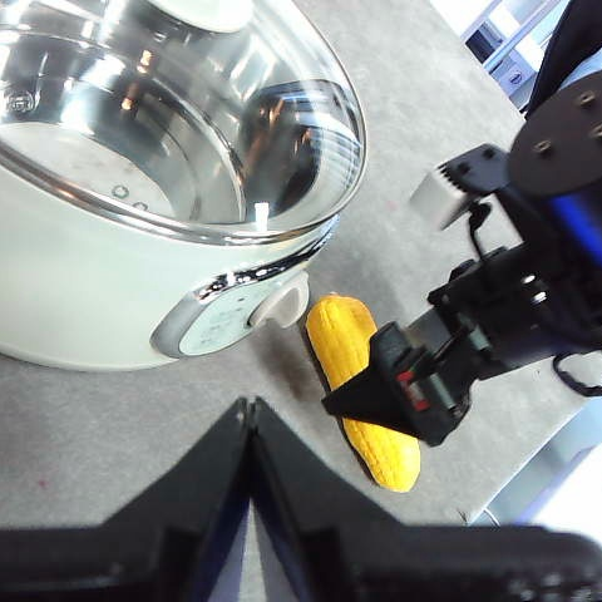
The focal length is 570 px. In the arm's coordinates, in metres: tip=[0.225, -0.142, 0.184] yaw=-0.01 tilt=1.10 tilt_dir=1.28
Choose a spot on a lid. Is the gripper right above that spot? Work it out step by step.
Lid: pixel (177, 128)
Where the gripper would land: (64, 580)
Error right in the image ≈ 0.010 m
Error up in the image ≈ 0.274 m
Image right, in the arm's axes = (cos(yaw), sin(yaw)) = (cos(-0.01), sin(-0.01)) = (1.000, -0.010)
Image up, in the arm's axes = (-sin(yaw), cos(yaw)) = (0.010, 1.000)
Move = error right × image right + error up × image up = 0.010 × (1.000, -0.010) + 0.274 × (0.010, 1.000) = (0.013, 0.274) m
Target = tip + move = (0.225, -0.142) + (0.013, 0.274) = (0.238, 0.132) m
Distance to move = √(0.013² + 0.274²) = 0.274 m
Lined up (within 0.02 m)? 0.274 ≥ 0.02, so no
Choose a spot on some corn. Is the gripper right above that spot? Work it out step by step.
Corn: pixel (341, 326)
Where the gripper would land: (64, 580)
Error right in the image ≈ 0.145 m
Error up in the image ≈ 0.164 m
Image right, in the arm's axes = (cos(yaw), sin(yaw)) = (cos(-0.01), sin(-0.01)) = (1.000, -0.010)
Image up, in the arm's axes = (-sin(yaw), cos(yaw)) = (0.010, 1.000)
Move = error right × image right + error up × image up = 0.145 × (1.000, -0.010) + 0.164 × (0.010, 1.000) = (0.147, 0.163) m
Target = tip + move = (0.225, -0.142) + (0.147, 0.163) = (0.372, 0.021) m
Distance to move = √(0.147² + 0.163²) = 0.219 m
Lined up (within 0.02 m)? 0.219 ≥ 0.02, so no
